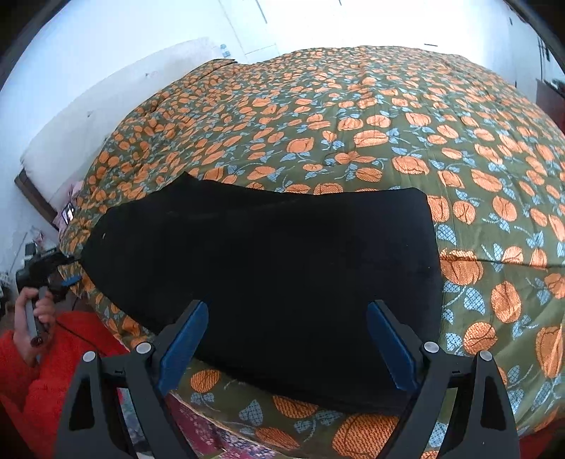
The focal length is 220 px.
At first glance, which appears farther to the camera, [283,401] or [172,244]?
[172,244]

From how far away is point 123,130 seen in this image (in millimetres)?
601

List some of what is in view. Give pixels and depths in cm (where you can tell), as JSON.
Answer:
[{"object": "bedspread", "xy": [371, 117], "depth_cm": 31.8}, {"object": "red sleeve", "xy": [42, 381]}, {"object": "pants", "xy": [268, 268], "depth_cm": 18.7}]

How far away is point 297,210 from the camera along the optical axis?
0.211m

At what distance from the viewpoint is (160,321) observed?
20.2 cm

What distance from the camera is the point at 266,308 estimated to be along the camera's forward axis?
0.164m

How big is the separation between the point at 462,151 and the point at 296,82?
627 millimetres

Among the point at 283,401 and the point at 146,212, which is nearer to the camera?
the point at 283,401

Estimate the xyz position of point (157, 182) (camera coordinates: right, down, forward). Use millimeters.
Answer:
(-329, -159, 478)

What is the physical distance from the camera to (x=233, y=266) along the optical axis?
202 mm

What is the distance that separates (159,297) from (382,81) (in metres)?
0.669

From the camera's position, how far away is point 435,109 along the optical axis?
0.933 ft

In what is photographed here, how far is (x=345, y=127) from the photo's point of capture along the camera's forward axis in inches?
12.73

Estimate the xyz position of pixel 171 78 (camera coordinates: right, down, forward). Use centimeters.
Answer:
(-70.8, -102.4, 91.8)

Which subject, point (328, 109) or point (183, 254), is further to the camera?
point (328, 109)

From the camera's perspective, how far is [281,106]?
0.474 meters

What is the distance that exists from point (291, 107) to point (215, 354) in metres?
0.515

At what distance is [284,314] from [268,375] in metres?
0.047
